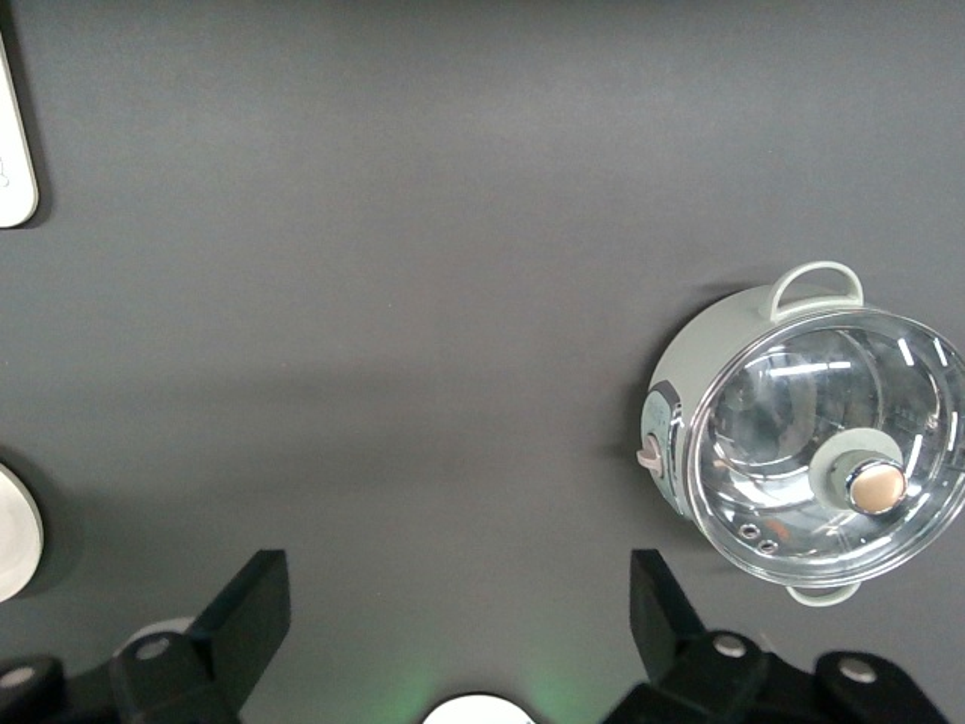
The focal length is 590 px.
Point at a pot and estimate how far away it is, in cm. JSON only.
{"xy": [802, 430], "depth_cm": 55.2}
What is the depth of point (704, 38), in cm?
50.4
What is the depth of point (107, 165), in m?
0.532
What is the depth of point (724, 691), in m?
0.094
